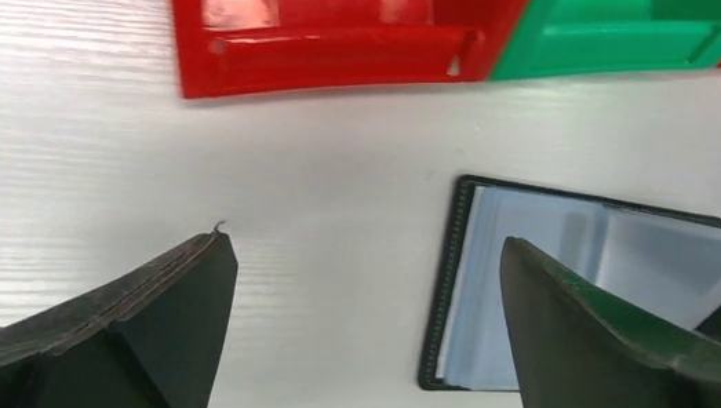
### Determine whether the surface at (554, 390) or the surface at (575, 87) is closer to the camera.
The surface at (554, 390) sits closer.

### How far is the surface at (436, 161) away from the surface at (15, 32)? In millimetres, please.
It comes to 175mm.

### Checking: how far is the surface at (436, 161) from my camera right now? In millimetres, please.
It's about 274mm away.

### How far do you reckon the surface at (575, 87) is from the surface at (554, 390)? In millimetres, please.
Just about 219mm.

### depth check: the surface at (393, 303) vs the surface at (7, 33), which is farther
I'd go with the surface at (393, 303).

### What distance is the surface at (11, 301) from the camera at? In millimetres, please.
I'd estimate 231mm.

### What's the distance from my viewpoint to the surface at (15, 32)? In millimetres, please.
217mm from the camera.

